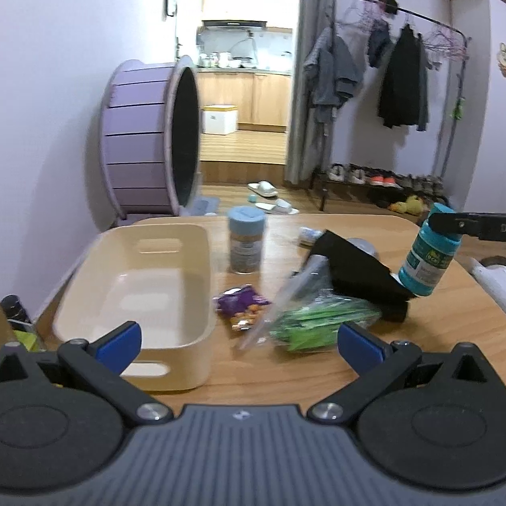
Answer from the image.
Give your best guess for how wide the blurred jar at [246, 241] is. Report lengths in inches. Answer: 1.7in
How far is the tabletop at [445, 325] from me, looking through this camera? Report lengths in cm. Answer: 31.6cm
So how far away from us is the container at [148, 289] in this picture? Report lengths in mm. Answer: 364mm
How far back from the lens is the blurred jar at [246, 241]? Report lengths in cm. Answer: 37.9cm
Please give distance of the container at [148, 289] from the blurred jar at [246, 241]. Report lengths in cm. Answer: 13.9cm
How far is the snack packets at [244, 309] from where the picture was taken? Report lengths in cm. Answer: 32.6cm
